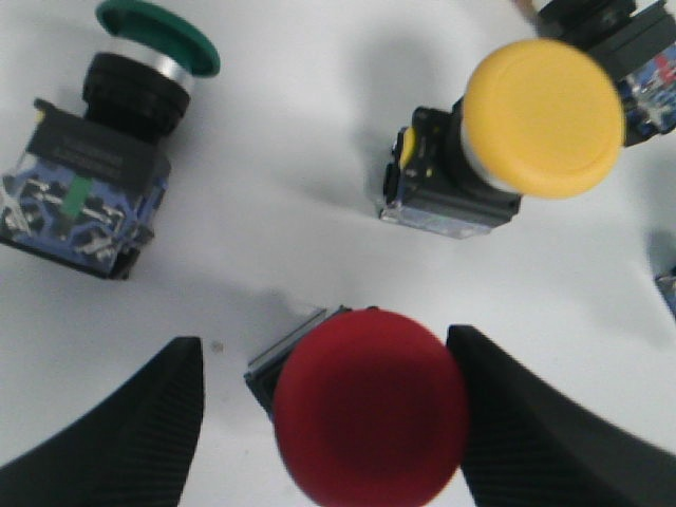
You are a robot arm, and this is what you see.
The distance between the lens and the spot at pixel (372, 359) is 10.3 centimeters.
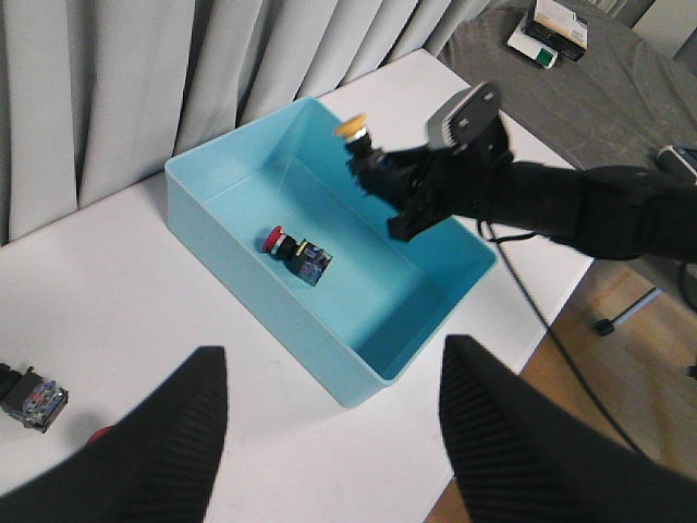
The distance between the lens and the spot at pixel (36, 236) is 55.2 centimeters.
